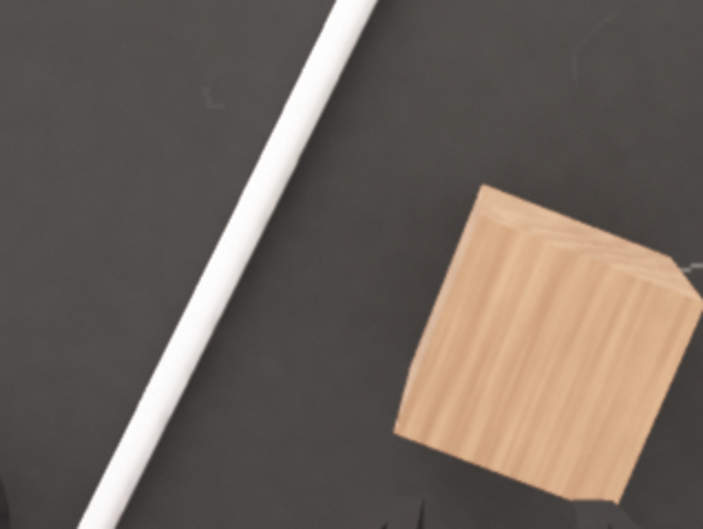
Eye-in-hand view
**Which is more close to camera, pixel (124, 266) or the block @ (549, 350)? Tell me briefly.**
The block @ (549, 350) is closer.

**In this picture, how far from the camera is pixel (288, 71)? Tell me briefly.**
Somewhere near 206 millimetres.

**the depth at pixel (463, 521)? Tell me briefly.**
It's about 219 millimetres away.

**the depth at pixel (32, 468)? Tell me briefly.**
I'd estimate 227 millimetres.

